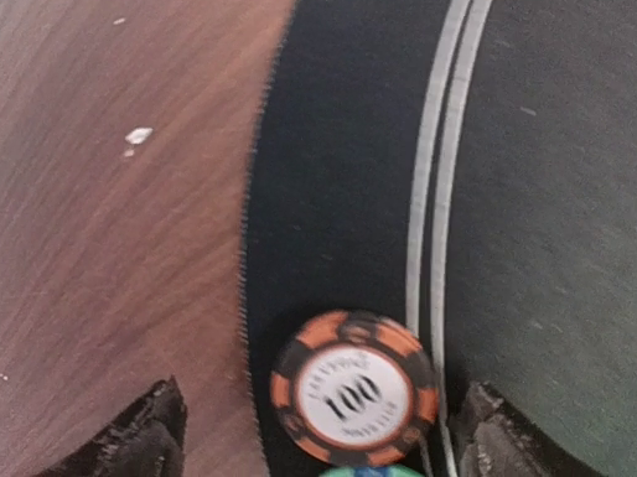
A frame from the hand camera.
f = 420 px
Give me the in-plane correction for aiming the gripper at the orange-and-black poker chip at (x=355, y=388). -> 0.3 in right, 0.2 in up
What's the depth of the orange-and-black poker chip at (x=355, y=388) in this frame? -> 3.6 in
